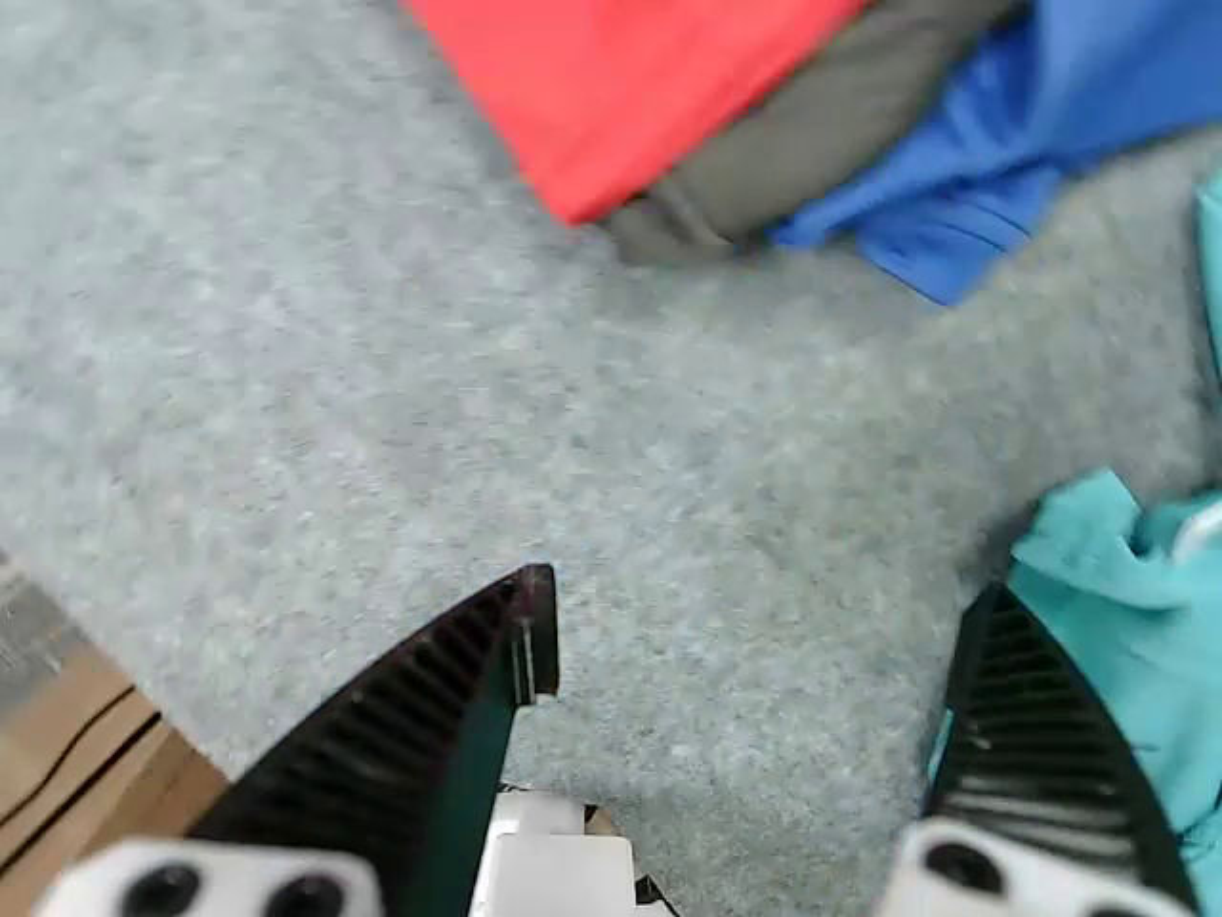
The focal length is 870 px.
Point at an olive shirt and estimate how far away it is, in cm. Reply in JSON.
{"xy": [821, 134], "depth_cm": 17.0}
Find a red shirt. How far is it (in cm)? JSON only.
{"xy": [611, 79], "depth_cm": 17.5}
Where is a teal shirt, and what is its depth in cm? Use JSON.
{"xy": [1146, 595], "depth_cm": 23.2}
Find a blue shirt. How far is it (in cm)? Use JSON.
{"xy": [1089, 115], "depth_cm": 17.7}
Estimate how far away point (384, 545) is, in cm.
24.7
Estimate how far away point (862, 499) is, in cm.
24.4
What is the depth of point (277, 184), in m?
0.215
